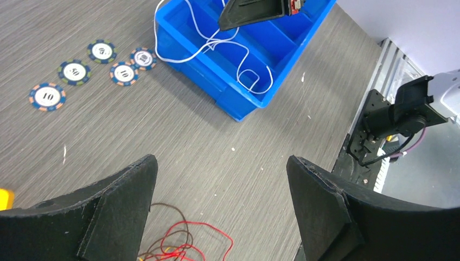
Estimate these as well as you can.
[INFO] lateral correction for the blue plastic bin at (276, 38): Right.
[INFO] jaw tips to the blue plastic bin forward along the approach axis: 13.1 inches.
